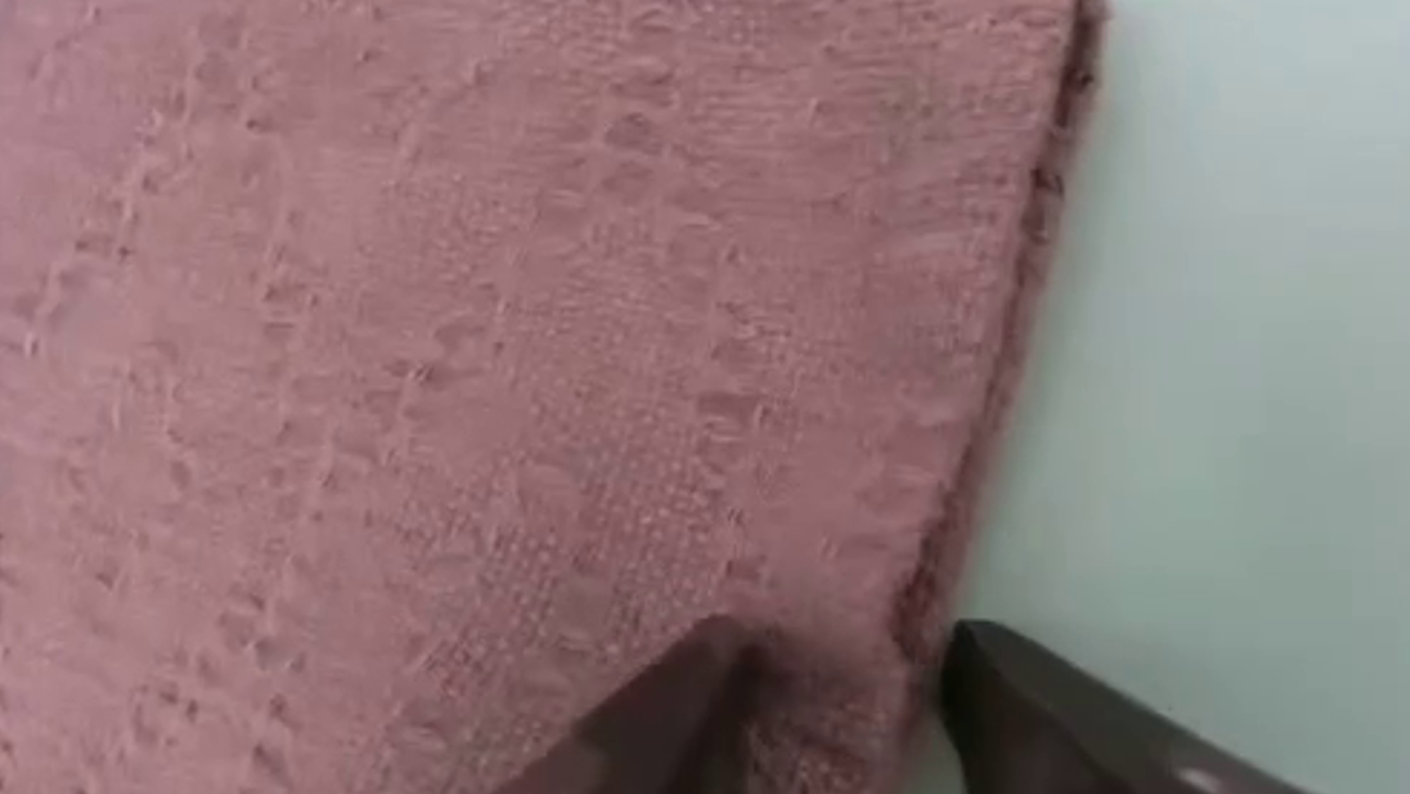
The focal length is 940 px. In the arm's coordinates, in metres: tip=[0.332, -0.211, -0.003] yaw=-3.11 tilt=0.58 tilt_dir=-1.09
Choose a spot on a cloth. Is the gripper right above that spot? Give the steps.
Cloth: pixel (430, 306)
Spot straight below the gripper: (848, 663)
Gap right in the image ≈ -0.052 m
Gap up in the image ≈ 0.046 m
Image right, in the arm's axes = (cos(yaw), sin(yaw)) = (cos(-3.11), sin(-3.11)) = (-1.000, -0.032)
Image up, in the arm's axes = (-sin(yaw), cos(yaw)) = (0.032, -1.000)
Move = gap right × image right + gap up × image up = -0.052 × (-1.000, -0.032) + 0.046 × (0.032, -1.000) = (0.053, -0.044) m
Target = tip + move = (0.332, -0.211) + (0.053, -0.044) = (0.385, -0.255) m
Distance to move = √(0.053² + (-0.044)²) = 0.069 m
Lined up (within 0.02 m)? 0.069 ≥ 0.02, so no
